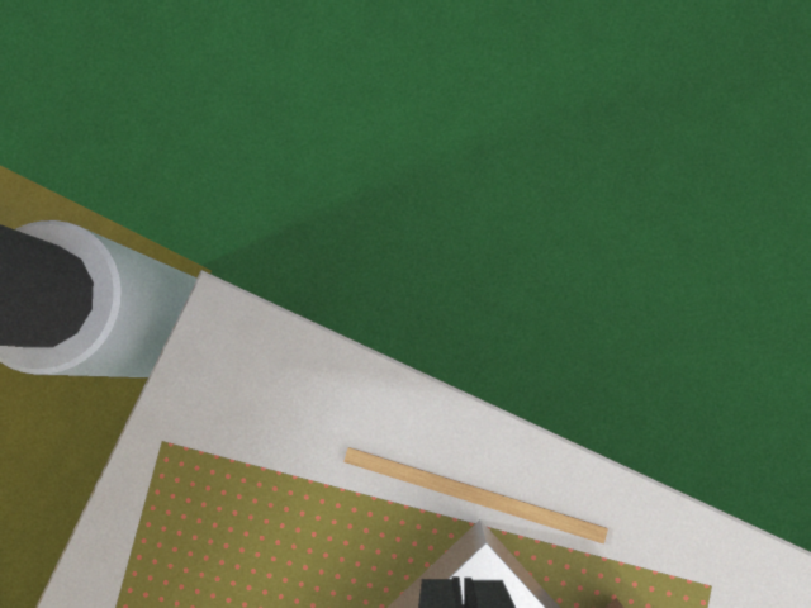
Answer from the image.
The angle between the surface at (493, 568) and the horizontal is 0 degrees.
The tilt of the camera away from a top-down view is 7 degrees.
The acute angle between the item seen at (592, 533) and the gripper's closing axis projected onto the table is 16 degrees.
